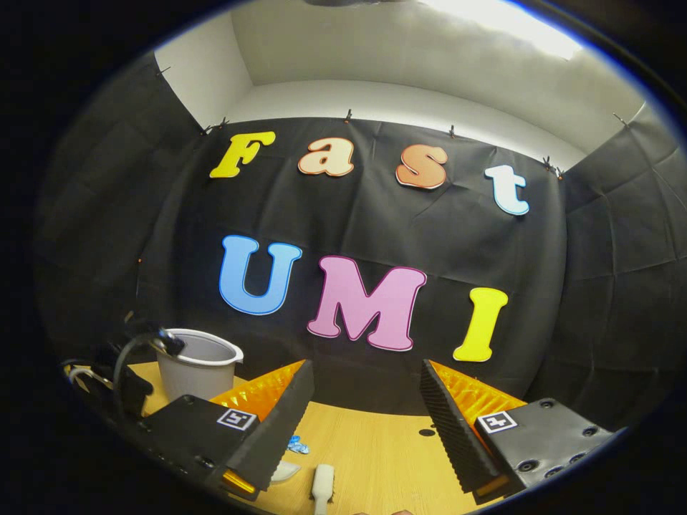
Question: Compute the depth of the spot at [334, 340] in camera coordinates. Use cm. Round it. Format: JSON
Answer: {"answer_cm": 69}

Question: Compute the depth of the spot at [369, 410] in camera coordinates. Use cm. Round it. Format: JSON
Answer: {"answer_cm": 64}

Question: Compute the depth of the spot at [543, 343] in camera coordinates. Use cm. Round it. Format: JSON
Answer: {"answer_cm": 57}

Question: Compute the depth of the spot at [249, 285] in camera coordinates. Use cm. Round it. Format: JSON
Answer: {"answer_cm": 76}

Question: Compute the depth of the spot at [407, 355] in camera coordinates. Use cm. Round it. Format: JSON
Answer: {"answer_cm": 65}

